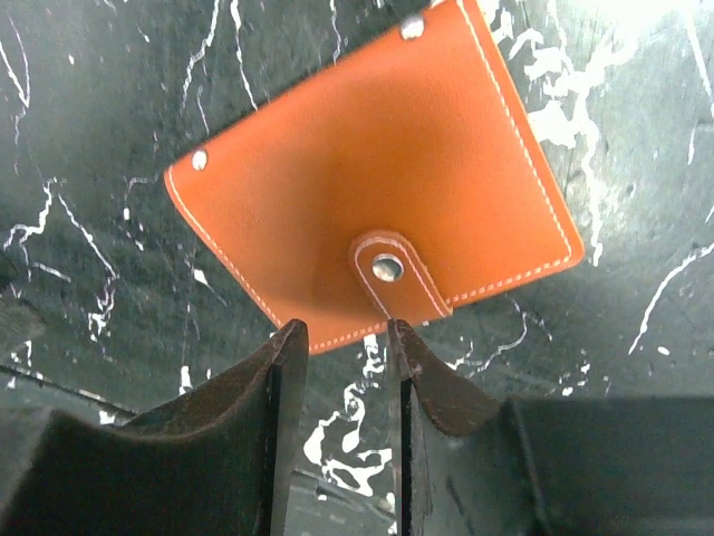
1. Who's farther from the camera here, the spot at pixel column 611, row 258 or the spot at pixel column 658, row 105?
the spot at pixel column 611, row 258
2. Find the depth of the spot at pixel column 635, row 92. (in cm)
12.4 cm
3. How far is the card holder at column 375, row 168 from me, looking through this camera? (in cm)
13.7 cm
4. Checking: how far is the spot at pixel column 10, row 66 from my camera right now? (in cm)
15.8 cm
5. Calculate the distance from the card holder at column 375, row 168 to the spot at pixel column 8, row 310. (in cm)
10.1 cm
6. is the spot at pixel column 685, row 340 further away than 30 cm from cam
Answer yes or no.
no
